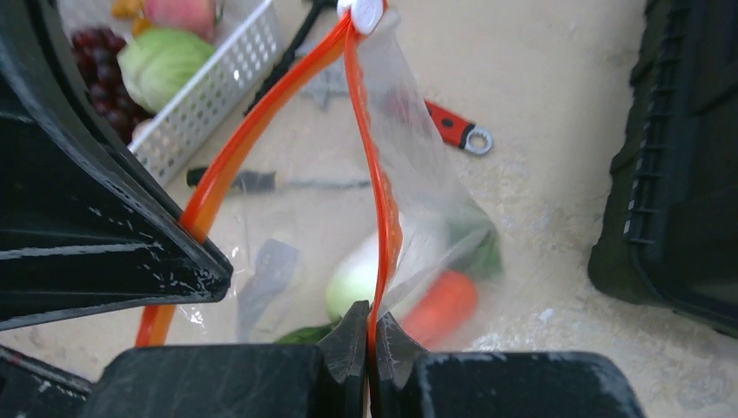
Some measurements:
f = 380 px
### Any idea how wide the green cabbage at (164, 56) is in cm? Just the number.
8.7

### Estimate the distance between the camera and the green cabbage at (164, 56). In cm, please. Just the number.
37.1

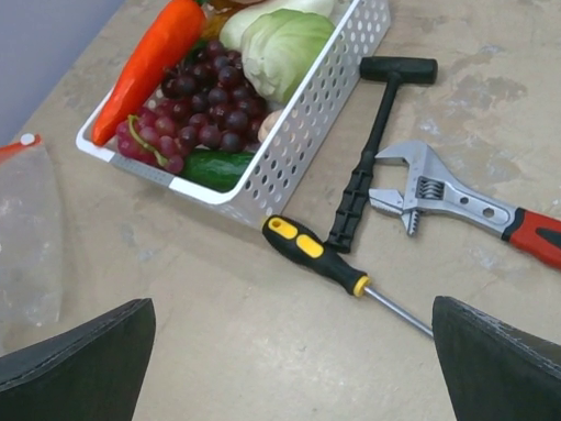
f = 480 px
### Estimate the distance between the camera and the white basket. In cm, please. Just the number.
39.3

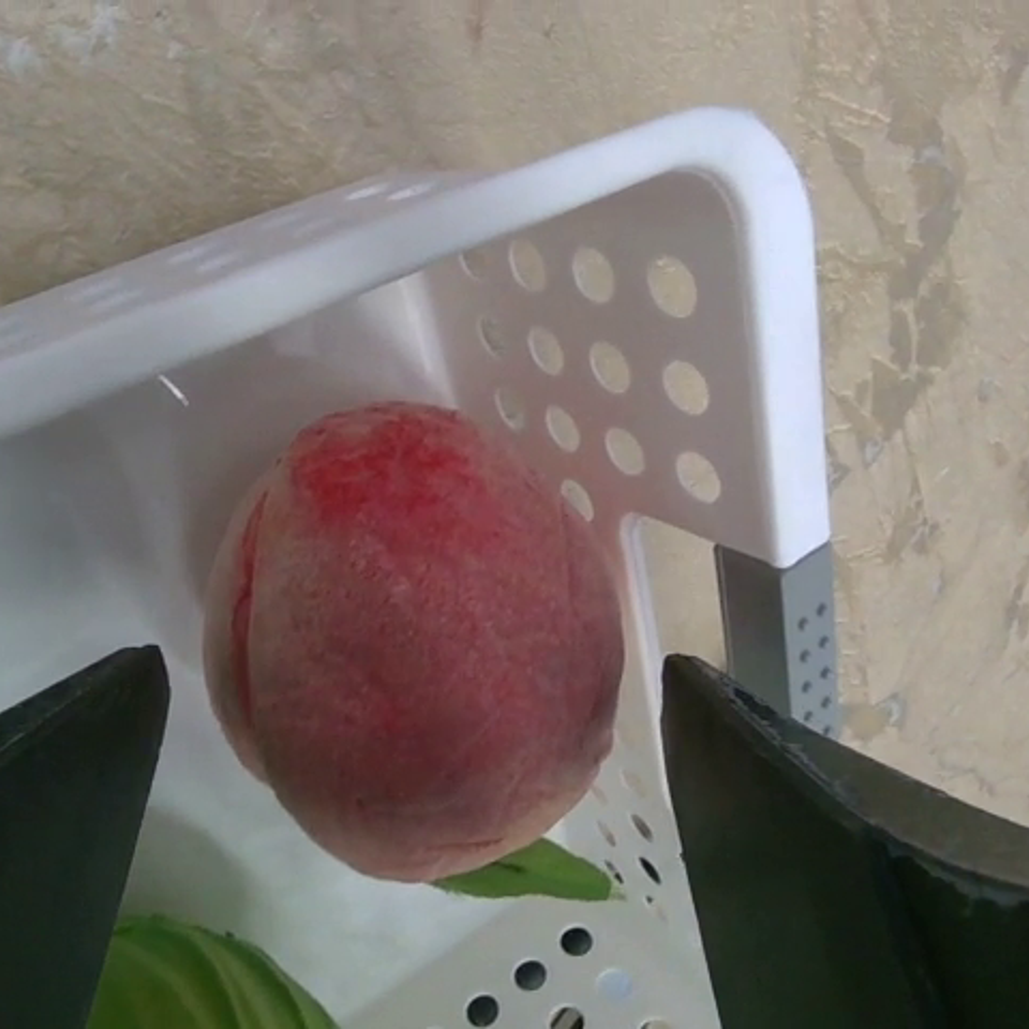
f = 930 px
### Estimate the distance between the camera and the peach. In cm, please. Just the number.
12.4

